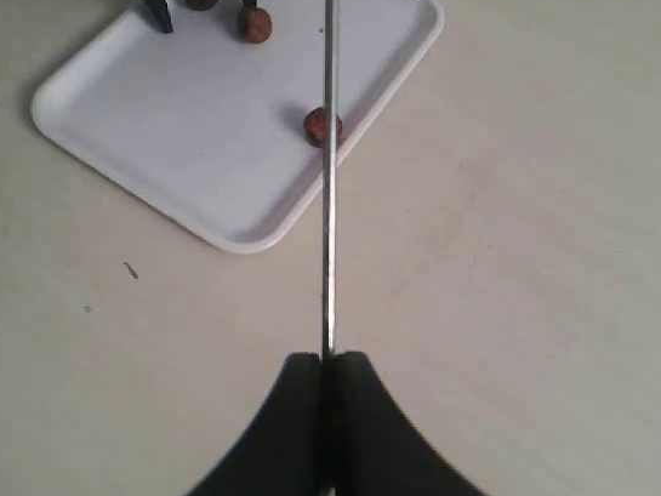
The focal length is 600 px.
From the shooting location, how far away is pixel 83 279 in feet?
1.176

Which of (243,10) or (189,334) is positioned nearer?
(189,334)

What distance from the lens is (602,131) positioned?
0.431m

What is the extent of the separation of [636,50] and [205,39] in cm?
33.0

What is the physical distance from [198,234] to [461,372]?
0.584 ft

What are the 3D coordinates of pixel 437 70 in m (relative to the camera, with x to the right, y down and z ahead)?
(0.079, -0.132, 0.444)

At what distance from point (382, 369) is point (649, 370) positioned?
15.8 cm

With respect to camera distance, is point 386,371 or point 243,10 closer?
point 386,371

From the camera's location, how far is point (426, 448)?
0.084m

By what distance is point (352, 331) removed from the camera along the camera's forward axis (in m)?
0.357

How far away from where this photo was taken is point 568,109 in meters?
0.437

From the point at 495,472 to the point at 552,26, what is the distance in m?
0.338

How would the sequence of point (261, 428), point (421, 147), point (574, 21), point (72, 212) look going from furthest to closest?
point (574, 21) → point (421, 147) → point (72, 212) → point (261, 428)

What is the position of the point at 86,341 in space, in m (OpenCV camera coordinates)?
(-0.139, 0.053, 0.343)

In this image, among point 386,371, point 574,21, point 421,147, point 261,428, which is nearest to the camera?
point 261,428

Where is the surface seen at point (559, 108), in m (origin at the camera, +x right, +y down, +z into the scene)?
(0.166, -0.101, 0.437)

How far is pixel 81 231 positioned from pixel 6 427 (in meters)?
0.118

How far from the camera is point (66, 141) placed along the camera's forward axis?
1.274 ft

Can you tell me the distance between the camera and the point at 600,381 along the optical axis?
356mm

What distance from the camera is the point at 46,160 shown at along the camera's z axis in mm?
389

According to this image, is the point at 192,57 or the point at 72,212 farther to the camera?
the point at 192,57

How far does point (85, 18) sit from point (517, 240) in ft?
1.144

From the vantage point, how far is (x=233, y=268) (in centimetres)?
36.7
